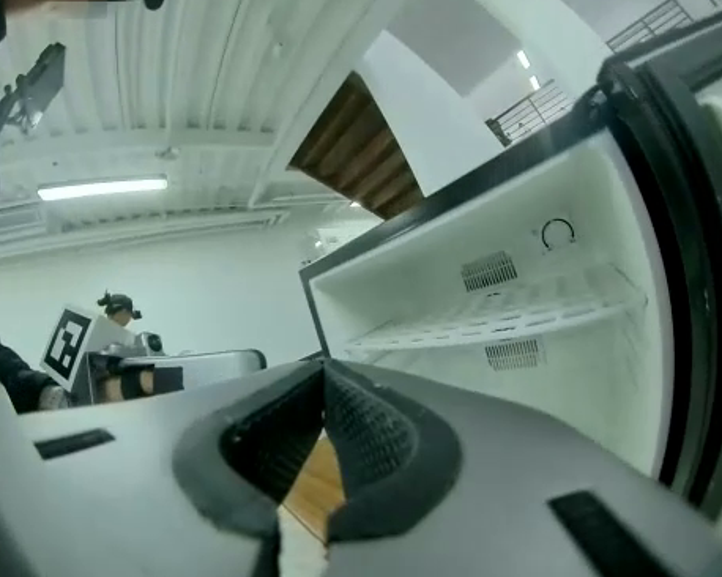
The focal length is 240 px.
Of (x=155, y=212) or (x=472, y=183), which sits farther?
(x=155, y=212)

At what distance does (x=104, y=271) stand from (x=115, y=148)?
1.793 meters

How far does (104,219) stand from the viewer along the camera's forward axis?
1935 millimetres

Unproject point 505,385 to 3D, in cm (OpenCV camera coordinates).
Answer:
(25.7, 17.6, 39.7)

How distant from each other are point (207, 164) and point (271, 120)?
896 millimetres

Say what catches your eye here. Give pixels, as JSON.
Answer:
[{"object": "open fridge", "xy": [560, 273]}, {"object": "white shelf", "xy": [513, 314]}]

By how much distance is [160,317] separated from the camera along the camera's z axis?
2.367 meters

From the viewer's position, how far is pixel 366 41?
110.8cm

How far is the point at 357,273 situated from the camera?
35.8 cm

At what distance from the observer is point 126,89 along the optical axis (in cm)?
81.2

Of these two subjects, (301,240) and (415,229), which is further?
(301,240)

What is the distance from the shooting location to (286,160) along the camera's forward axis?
2198mm

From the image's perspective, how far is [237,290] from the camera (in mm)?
3065

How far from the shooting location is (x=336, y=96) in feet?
5.625

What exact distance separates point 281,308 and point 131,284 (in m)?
2.090

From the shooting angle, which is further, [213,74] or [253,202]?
[253,202]

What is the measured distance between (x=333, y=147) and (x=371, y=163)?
1.491 feet

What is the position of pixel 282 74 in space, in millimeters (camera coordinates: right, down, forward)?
(-577, -1698, 1373)
